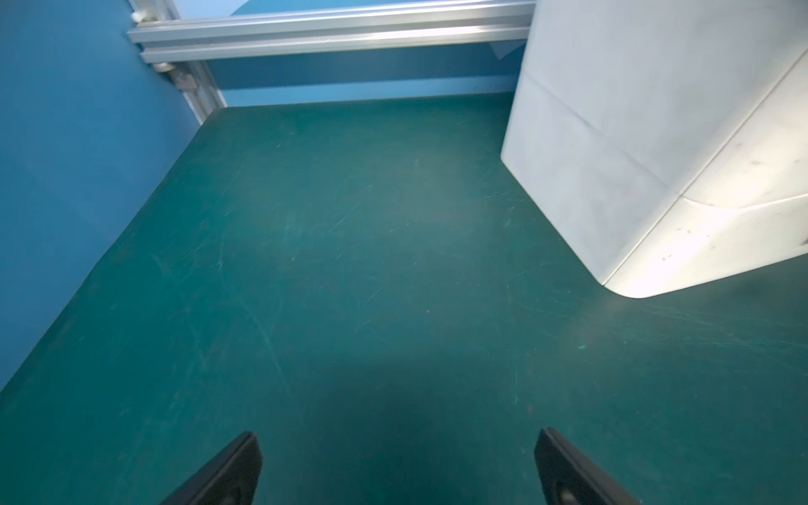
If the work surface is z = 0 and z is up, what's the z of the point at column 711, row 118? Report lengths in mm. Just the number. 105
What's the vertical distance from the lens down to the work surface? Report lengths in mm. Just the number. 181
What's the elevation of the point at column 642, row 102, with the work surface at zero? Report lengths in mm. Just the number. 97
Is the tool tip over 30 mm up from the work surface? Yep
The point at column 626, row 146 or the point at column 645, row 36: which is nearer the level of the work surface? point at column 626, row 146
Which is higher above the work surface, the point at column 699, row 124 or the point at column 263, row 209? point at column 699, row 124
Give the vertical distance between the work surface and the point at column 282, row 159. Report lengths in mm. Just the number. 0
